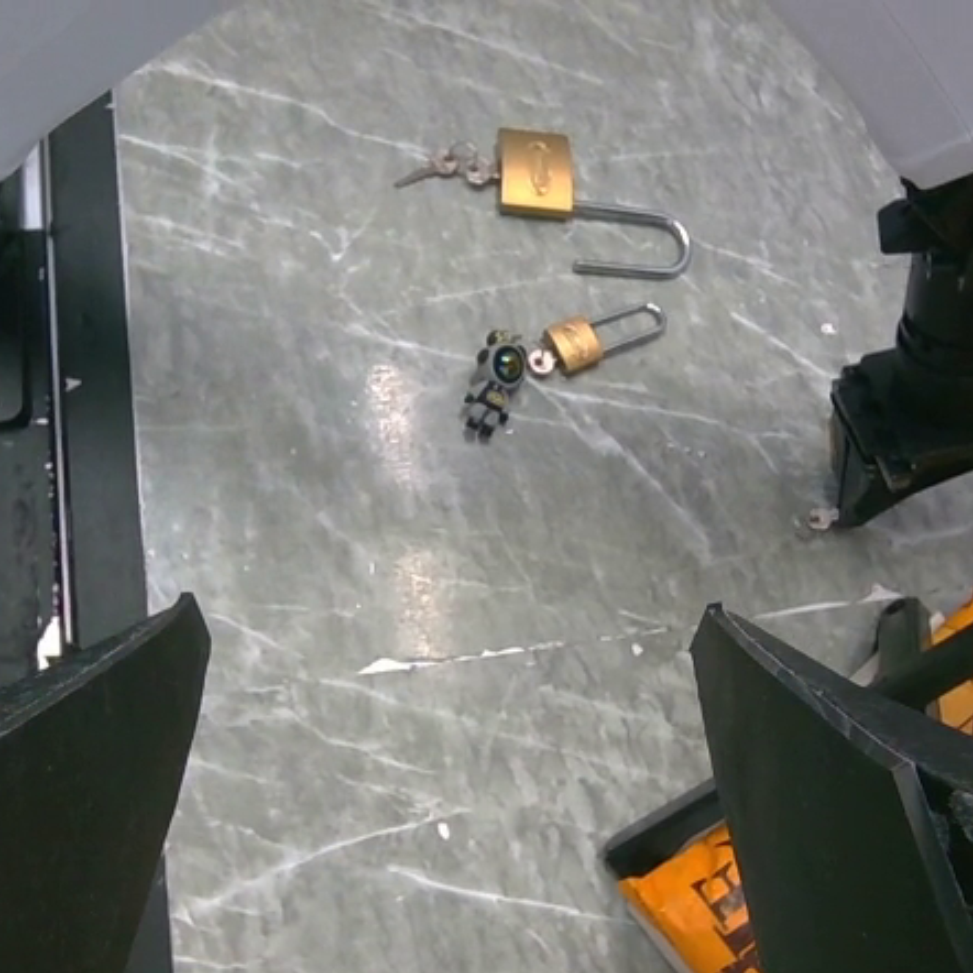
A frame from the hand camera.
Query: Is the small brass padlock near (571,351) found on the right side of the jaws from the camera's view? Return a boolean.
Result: true
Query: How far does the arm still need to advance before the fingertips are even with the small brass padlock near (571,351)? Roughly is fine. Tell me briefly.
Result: That'd be 324 millimeters.
